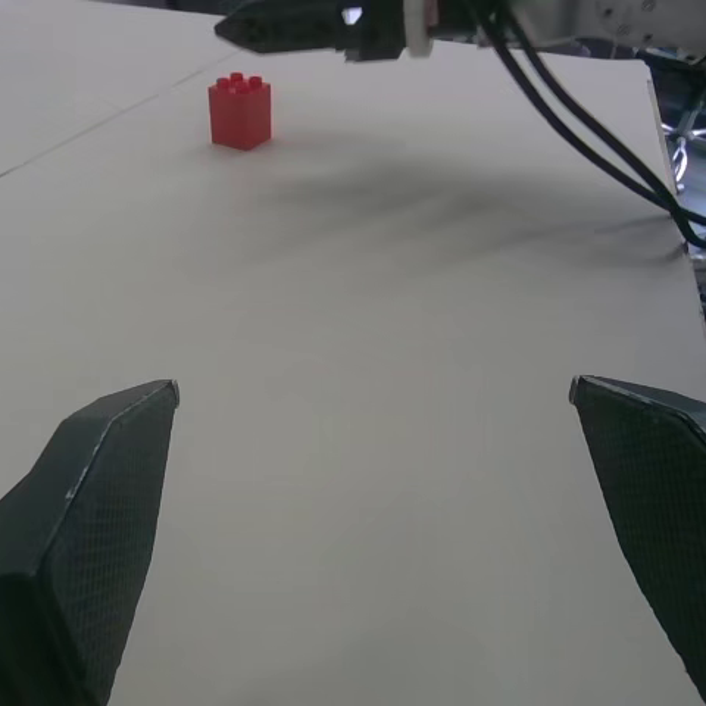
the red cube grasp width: 4.0 centimeters
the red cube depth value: 37.2 centimeters
